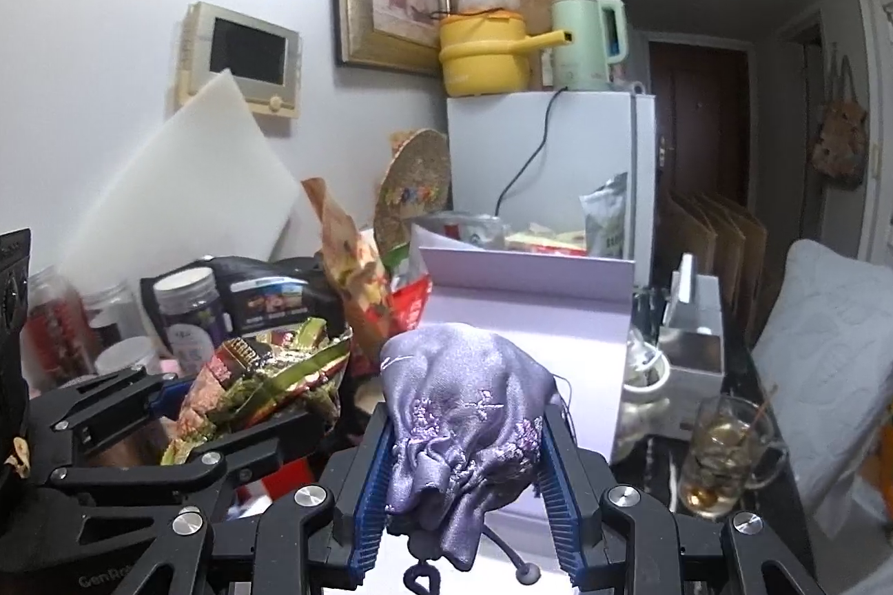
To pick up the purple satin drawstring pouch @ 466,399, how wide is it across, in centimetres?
3.7 centimetres
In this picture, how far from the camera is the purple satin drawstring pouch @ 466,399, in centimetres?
10.3 centimetres
